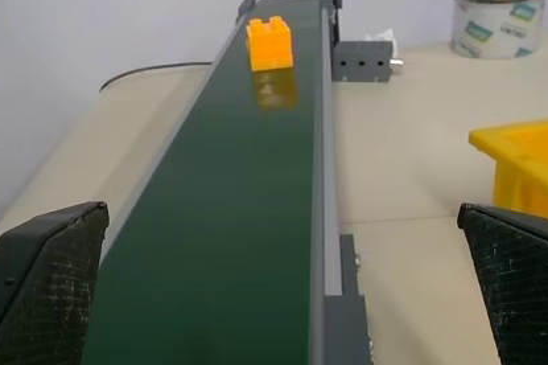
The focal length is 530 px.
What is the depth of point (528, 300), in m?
0.081
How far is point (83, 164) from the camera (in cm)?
47.1
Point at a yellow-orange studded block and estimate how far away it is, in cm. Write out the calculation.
Pixel: (270, 39)
Opposite edges: (247, 45), (290, 41)
Apparent size = sqrt((290 - 247)^2 + (45 - 41)^2) = 43 px
Physical size ≈ 3.4 cm
Distance = focal length * physical size / apparent size = 530 * 3.4 / 43 = 41.9 cm
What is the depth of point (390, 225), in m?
0.327
